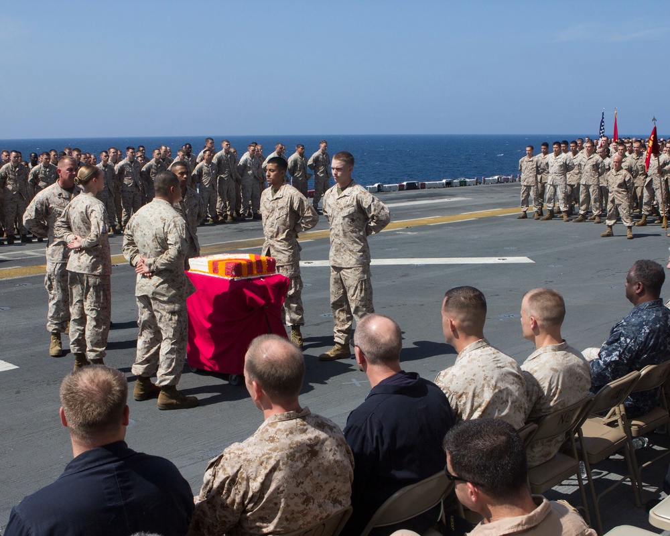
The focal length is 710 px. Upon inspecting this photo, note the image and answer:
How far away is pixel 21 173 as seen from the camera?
1672cm

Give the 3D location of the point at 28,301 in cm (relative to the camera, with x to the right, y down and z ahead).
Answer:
(-425, 47, 986)

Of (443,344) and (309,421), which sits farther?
(443,344)

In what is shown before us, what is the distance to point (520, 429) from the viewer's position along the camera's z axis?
359 cm

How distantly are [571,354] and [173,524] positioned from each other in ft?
7.96

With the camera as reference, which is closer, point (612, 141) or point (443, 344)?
point (443, 344)

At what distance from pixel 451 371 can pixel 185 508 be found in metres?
1.55

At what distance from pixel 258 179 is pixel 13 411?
594 inches

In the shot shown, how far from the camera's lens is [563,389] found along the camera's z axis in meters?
3.90

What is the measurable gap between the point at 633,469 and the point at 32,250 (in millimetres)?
13163

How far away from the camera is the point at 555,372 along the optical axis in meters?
3.92

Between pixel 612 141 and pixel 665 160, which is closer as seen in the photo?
pixel 665 160

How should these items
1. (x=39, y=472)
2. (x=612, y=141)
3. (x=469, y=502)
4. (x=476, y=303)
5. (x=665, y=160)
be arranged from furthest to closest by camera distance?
(x=612, y=141) > (x=665, y=160) > (x=39, y=472) > (x=476, y=303) > (x=469, y=502)

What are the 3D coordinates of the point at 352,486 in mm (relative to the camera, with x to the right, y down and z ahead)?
(81, 995, 3232)

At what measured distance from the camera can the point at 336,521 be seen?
9.80 ft

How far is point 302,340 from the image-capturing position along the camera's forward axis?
7762mm

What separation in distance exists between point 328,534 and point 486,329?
5.49 meters

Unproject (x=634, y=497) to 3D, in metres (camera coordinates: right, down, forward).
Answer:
(1.81, 1.38, 4.28)

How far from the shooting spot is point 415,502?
305 cm

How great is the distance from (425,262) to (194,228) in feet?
14.6

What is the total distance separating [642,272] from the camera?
4879 millimetres

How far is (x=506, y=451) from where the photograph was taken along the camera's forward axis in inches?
92.7

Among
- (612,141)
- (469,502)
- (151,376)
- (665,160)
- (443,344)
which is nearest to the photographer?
(469,502)
